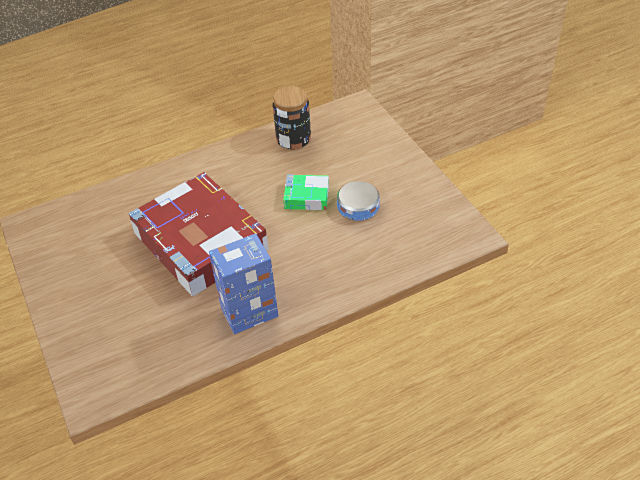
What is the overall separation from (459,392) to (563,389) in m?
0.294

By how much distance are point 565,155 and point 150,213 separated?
185.8cm

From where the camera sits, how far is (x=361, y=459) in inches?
84.12

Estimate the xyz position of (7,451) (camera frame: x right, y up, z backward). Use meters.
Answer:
(-0.862, -0.583, -2.195)

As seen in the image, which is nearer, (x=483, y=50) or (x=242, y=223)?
(x=242, y=223)

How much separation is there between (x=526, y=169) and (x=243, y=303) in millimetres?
1780

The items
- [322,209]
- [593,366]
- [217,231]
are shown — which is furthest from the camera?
[593,366]

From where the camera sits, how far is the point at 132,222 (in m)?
1.546

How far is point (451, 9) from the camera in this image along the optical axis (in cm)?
245.0

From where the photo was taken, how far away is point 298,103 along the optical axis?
1.645 m

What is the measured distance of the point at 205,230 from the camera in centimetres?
149.5

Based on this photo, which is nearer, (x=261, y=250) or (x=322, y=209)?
(x=261, y=250)

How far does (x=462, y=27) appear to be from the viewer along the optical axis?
8.279 ft

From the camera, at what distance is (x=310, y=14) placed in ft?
11.809

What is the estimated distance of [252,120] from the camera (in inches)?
122.52

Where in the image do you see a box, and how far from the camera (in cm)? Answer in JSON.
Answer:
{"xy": [306, 192], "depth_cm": 159.8}

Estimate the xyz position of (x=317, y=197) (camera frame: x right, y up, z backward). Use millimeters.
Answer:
(-5, 85, -1587)

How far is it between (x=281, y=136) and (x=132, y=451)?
1026 mm
